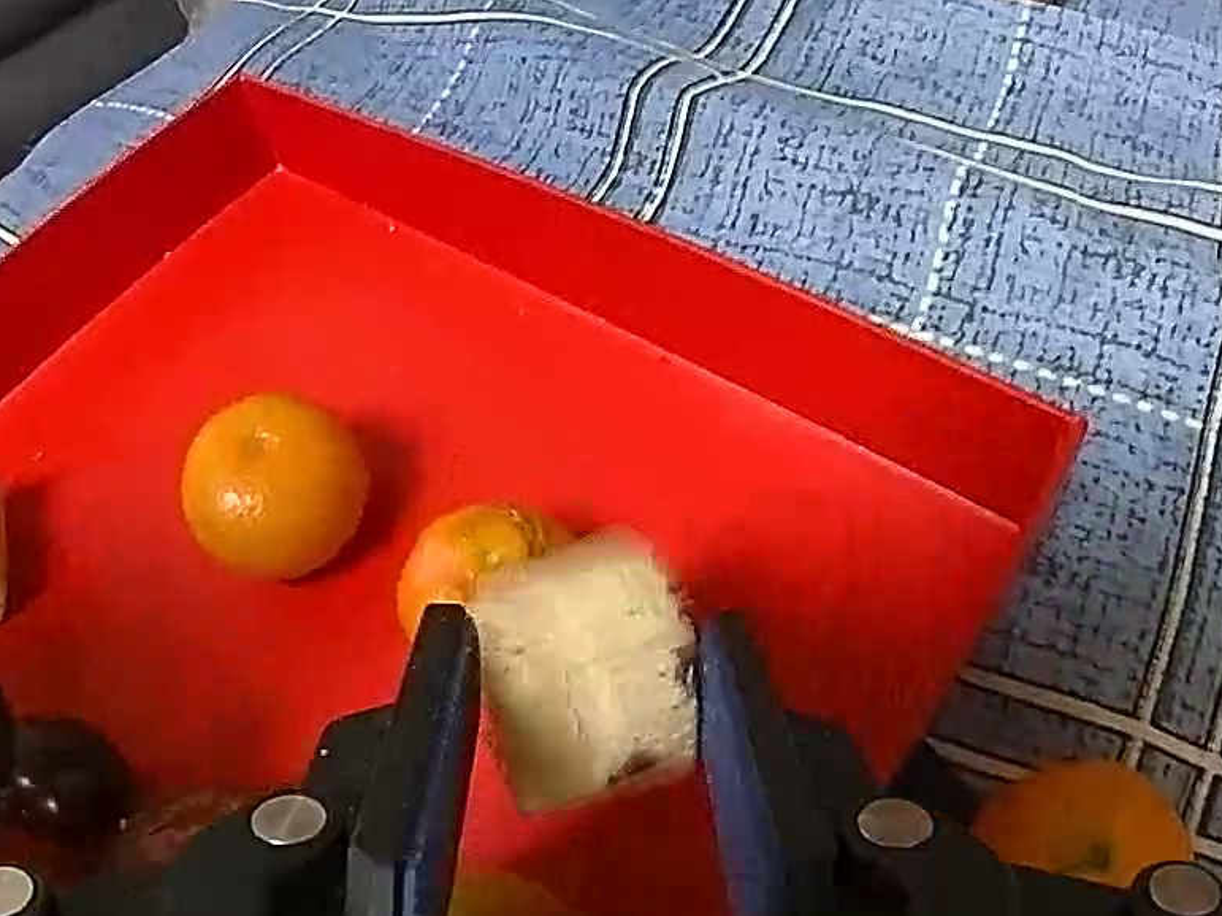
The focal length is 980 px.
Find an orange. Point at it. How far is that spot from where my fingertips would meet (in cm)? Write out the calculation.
Where the fingertips would meet: pixel (586, 650), depth ≈ 12.9 cm
Orange: pixel (271, 479), depth ≈ 16.6 cm
Ahead = object depth − fingertip depth = 16.6 − 12.9 = 3.7 cm
Right of the fingertips ≈ -5.5 cm
Down from the fingertips ≈ -1.9 cm
Straight-line distance = √(ahead² + right² + down²) = √(3.7² + (-5.5)² + (-1.9)²) = 6.9 cm
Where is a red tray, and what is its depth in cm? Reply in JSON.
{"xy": [817, 473], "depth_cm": 17.9}
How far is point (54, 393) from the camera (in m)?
0.231
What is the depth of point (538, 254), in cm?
21.2
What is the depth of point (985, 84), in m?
0.250
